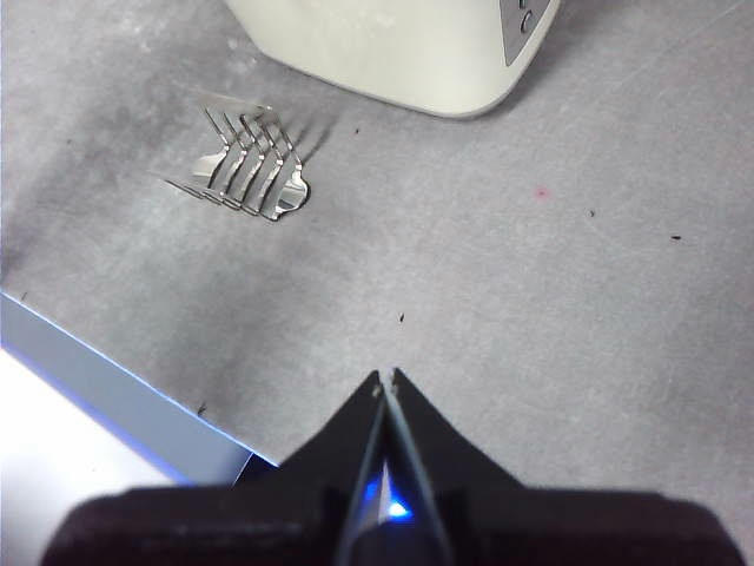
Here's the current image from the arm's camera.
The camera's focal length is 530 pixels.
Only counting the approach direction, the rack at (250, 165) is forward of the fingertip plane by 35.7 centimeters.
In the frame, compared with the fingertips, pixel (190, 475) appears lower.
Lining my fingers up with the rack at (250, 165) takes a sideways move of 11.7 centimeters left.
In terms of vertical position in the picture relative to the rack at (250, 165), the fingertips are further down.
